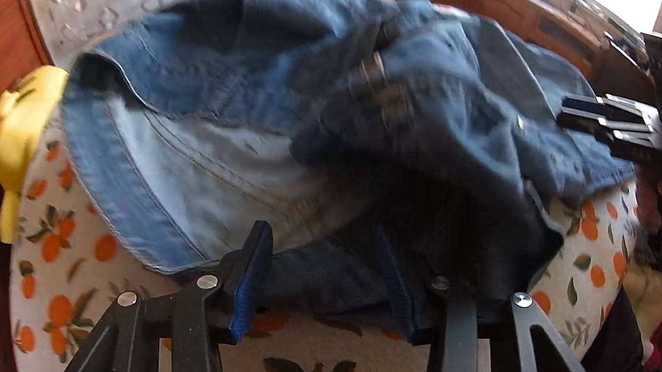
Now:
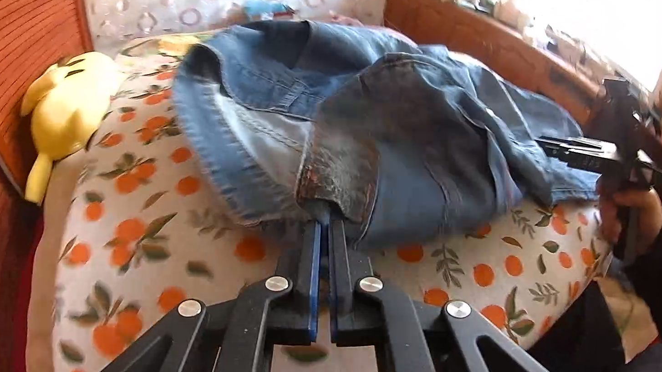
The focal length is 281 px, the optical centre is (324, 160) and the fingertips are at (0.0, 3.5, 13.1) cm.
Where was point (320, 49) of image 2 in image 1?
[261, 22]
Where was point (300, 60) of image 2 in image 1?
[237, 39]
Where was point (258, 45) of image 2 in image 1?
[179, 32]
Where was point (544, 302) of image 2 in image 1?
[573, 344]
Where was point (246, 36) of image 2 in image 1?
[161, 24]
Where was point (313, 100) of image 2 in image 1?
[253, 94]
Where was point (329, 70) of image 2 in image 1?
[277, 46]
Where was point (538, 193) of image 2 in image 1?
[568, 194]
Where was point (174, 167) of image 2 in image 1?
[90, 222]
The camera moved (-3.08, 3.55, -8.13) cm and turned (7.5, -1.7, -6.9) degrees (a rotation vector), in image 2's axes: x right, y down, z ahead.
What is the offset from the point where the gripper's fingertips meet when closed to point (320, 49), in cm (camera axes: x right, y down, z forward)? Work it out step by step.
In image 1: (261, 22)
Lens distortion: too large to triangulate
Estimated depth ≈ 32.5 cm
Right of the camera ≈ -0.5 cm
Down from the camera ≈ -13.6 cm
Offset = (right, down, depth) - fingertips = (-0.5, -13.6, 32.5) - (0.0, 3.5, 13.1) = (-0.5, -17.1, 19.4) cm
Between the fingers? no
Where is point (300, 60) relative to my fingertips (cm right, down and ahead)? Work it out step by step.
In image 1: (237, 39)
Lens distortion: too large to triangulate
Estimated depth ≈ 32.0 cm
Right of the camera ≈ -2.9 cm
Down from the camera ≈ -12.0 cm
Offset = (right, down, depth) - fingertips = (-2.9, -12.0, 32.0) - (0.0, 3.5, 13.1) = (-2.9, -15.5, 18.9) cm
Between the fingers? no
